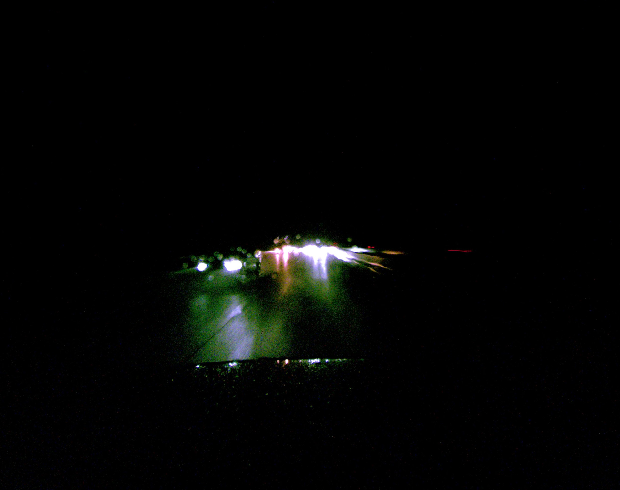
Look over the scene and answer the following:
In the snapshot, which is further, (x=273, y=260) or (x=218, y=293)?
(x=273, y=260)

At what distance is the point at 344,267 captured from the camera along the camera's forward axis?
15.7 metres

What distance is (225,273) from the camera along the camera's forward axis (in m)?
8.68

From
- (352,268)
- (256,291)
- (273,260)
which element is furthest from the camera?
(273,260)

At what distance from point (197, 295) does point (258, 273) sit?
386cm

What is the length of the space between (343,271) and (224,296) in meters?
7.58

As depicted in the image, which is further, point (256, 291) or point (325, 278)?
point (325, 278)

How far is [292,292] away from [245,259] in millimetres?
3186

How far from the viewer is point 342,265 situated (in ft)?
55.9

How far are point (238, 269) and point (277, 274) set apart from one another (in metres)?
4.22

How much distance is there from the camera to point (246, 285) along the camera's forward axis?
9.37 meters

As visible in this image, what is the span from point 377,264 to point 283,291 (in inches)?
226

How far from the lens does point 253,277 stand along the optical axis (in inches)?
465

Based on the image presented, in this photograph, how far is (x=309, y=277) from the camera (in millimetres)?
11130

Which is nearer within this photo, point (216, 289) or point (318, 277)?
point (216, 289)

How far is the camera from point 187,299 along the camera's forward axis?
7282 mm

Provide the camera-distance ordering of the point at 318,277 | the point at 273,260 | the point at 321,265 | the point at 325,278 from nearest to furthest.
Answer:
1. the point at 325,278
2. the point at 318,277
3. the point at 321,265
4. the point at 273,260

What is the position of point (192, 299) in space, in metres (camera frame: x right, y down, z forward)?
(-3.99, 1.75, 7.32)

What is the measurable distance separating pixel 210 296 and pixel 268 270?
7329 millimetres

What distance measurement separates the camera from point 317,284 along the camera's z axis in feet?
30.7

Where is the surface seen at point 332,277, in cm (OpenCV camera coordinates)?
(106, 151, 1084)

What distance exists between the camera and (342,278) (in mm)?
10612

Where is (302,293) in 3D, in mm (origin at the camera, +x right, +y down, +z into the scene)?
(-301, 1625, 7708)
